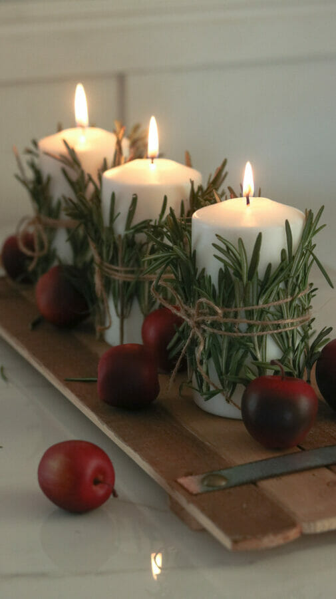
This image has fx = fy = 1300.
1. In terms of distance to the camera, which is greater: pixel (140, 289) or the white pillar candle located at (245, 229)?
Probably pixel (140, 289).
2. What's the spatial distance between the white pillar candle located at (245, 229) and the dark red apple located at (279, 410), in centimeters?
My estimate is 11.6 cm.
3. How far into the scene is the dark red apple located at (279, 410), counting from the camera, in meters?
Close to 0.769 m.
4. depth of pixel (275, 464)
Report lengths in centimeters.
Roughly 76.7 cm.
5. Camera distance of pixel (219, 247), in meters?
It's about 0.800 m away.
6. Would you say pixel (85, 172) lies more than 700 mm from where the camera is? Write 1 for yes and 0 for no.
1
